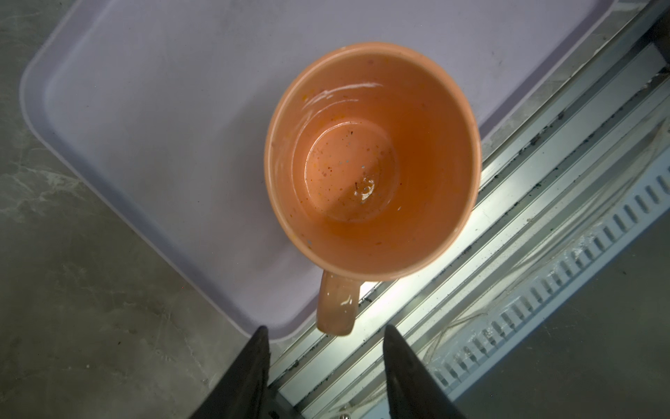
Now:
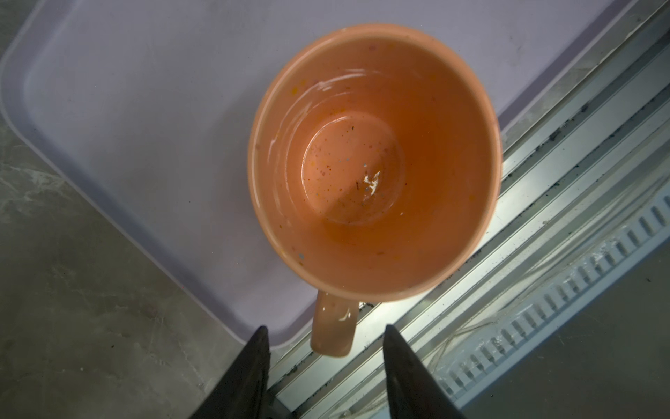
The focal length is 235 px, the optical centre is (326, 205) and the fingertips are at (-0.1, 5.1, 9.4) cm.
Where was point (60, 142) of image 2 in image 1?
[76, 145]
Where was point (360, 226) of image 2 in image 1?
[358, 223]
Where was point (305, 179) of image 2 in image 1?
[308, 180]
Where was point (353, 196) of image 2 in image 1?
[352, 195]
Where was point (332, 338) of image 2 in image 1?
[335, 318]
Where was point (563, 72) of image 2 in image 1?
[539, 83]
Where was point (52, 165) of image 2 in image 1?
[70, 167]
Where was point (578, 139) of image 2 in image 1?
[556, 144]
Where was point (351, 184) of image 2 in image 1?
[351, 184]
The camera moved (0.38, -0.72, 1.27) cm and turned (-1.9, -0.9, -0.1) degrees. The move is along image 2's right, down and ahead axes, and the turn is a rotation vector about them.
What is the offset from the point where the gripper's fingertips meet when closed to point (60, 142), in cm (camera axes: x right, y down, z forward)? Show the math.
In image 1: (76, 145)
Lens distortion: small
Corrected for the turn = (76, 145) rotated by (1.9, 0.9, 0.1) degrees = (82, 137)
Shift in x = 82 − 60 = 22 px
Pixels from centre = 82 − 326 = -244 px
Depth = (focal length × move right − pixels from centre × move ahead) ÷ shift = (235 × 0.38 − (-244) × 1.27) ÷ 22 = (89.3 − (-309.88)) ÷ 22 = 399.18 ÷ 22 = 18.1 cm
Right of the camera ≈ -20.5 cm
Down from the camera ≈ -4.5 cm
Offset = (right, down, depth) − fingertips = (-20.5, -4.5, 18.1) − (-0.1, 5.1, 9.4) = (-20.4, -9.6, 8.7) cm
Between the fingers? no
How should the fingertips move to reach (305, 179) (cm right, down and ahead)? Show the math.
In image 1: (308, 180)
Lens distortion: small
Corrected for the turn = (308, 180) rotated by (1.9, 0.9, 0.1) degrees = (312, 172)
Shift in x = 312 − 305 = 7 px, too small to triangulate
Estimated depth ≈ 14.3 cm
Right of the camera ≈ -1.3 cm
Down from the camera ≈ -1.4 cm
Offset = (right, down, depth) − fingertips = (-1.3, -1.4, 14.3) − (-0.1, 5.1, 9.4) = (-1.2, -6.5, 4.9) cm
Between the fingers? no
